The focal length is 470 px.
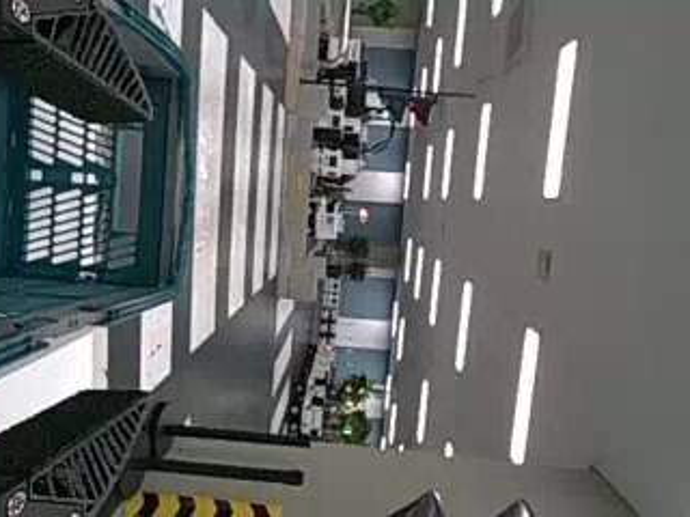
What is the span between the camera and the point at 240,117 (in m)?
3.926

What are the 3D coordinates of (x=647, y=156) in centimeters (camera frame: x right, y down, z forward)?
(175.7, -59.7, 276.7)

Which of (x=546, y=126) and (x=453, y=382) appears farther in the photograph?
(x=453, y=382)

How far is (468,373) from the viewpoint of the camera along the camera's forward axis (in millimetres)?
6123

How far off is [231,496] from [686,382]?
2339 mm

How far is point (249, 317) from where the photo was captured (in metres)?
4.997

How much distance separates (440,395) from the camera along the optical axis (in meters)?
7.511

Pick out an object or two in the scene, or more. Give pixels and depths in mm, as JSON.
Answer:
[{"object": "crate", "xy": [171, 194], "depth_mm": 394}]

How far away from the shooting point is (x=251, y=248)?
478.7 cm

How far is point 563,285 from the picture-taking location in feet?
12.105

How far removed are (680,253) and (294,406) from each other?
317.62 inches

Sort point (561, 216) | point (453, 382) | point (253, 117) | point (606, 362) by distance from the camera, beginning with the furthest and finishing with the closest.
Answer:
point (453, 382) > point (253, 117) > point (561, 216) > point (606, 362)

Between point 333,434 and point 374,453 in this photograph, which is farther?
point 333,434

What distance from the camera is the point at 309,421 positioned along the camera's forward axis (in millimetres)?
9287

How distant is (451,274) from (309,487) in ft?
18.179

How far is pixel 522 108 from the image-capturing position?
4.940 m

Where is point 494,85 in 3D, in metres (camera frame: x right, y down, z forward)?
(1.909, -2.225, 6.030)

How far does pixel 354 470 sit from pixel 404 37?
46.061 feet
